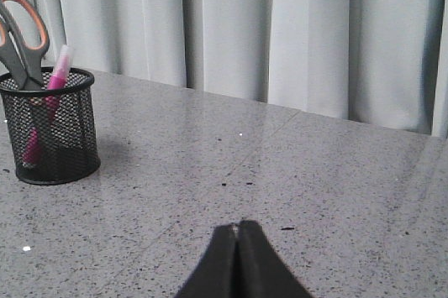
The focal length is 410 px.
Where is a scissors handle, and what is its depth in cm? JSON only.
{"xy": [30, 54], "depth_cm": 41.7}
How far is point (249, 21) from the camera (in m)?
0.650
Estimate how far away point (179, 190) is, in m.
0.405
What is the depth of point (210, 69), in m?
0.696
